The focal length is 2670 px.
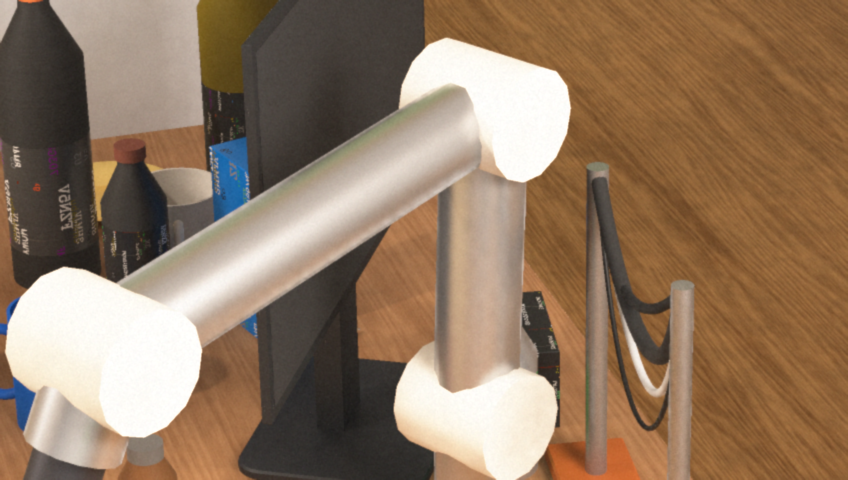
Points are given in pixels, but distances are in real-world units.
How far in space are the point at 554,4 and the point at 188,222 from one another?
2.797m

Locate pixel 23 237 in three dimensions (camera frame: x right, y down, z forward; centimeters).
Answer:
(-39.5, -0.2, 263.0)

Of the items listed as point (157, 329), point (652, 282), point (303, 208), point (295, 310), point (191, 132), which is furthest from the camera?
point (652, 282)

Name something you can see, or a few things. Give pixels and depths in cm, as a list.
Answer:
- monitor [292,123]: 208.5 cm

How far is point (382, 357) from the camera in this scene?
250.9 cm

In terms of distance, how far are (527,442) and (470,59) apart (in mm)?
316

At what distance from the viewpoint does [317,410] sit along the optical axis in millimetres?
2361

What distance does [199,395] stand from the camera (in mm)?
2450

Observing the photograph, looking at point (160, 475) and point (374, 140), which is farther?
point (160, 475)

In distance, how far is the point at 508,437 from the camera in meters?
2.080

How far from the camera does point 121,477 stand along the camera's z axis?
7.092 feet

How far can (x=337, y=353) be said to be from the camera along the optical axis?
2331 mm

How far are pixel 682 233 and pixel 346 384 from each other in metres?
2.044

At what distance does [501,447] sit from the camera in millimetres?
2077

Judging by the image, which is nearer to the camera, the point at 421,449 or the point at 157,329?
the point at 157,329

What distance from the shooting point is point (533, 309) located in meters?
2.421

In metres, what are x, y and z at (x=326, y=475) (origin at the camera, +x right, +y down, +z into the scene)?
(-0.084, 0.202, 2.295)

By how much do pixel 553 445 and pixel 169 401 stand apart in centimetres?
63.6
